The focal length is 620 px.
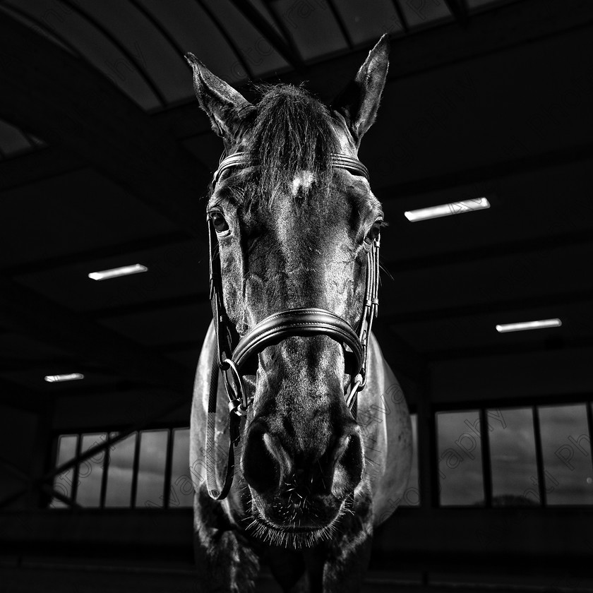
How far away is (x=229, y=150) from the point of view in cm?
187

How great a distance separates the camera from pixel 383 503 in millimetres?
3027

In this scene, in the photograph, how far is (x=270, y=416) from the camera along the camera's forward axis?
135cm

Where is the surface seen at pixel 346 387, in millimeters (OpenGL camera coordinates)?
(128, -232, -1563)

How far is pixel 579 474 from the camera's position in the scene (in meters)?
13.2

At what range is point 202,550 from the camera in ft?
6.83

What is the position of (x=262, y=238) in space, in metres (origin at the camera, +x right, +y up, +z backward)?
(-0.08, 0.15, -1.55)

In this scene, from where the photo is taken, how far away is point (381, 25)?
6.12 meters

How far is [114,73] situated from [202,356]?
5.37 m

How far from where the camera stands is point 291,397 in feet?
4.47

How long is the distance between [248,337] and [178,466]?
1666 cm

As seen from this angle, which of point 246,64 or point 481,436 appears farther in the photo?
point 481,436

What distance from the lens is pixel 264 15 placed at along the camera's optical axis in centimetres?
616

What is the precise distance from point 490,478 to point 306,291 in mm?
13509

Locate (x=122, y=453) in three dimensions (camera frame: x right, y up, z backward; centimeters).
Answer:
(-527, -475, -1862)

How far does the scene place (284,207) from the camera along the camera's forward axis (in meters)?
1.55

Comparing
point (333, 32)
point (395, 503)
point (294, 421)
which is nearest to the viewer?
point (294, 421)

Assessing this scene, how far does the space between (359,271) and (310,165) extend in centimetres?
31

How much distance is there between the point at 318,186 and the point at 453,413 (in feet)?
46.4

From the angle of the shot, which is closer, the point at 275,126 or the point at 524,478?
the point at 275,126

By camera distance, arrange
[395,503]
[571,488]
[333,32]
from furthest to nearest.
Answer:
[571,488] → [333,32] → [395,503]

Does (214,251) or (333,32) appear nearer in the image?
(214,251)

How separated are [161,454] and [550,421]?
414 inches
